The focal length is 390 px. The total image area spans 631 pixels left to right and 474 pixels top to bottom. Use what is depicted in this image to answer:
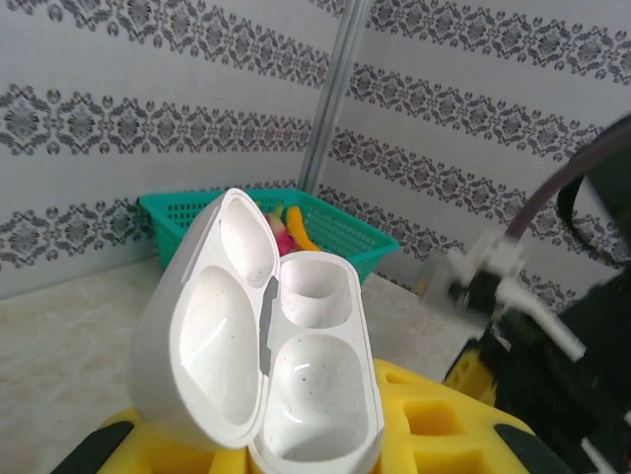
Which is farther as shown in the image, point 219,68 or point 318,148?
point 318,148

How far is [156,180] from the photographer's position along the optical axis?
1.836 ft

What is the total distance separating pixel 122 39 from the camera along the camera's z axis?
437 millimetres

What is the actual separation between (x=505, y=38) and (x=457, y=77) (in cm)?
9.3

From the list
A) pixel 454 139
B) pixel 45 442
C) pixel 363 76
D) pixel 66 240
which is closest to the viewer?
pixel 45 442

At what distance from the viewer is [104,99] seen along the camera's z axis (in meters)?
0.45

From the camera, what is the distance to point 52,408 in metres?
0.34

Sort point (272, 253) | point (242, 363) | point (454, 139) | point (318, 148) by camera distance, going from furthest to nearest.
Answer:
point (318, 148)
point (454, 139)
point (272, 253)
point (242, 363)

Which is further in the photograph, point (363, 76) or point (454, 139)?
point (363, 76)

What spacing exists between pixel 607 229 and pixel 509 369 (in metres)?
0.59

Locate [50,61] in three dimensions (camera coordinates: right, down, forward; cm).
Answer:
(-26.1, -18.0, 38.7)

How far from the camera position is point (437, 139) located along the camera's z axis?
0.75 m

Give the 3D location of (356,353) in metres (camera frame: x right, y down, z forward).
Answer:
(0.009, 0.020, 0.071)

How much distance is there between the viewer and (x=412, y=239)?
2.668 feet

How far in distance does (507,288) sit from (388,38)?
0.71 metres

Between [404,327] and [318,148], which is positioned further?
[318,148]

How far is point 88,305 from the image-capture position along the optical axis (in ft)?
1.54

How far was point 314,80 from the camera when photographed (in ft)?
2.56

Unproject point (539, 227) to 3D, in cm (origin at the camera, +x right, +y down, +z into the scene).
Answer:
(41.2, -2.3, 68.7)

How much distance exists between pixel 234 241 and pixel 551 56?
74.8 centimetres

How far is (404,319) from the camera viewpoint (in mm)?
645

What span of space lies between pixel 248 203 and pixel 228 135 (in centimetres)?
59.2

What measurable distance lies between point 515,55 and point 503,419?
756mm
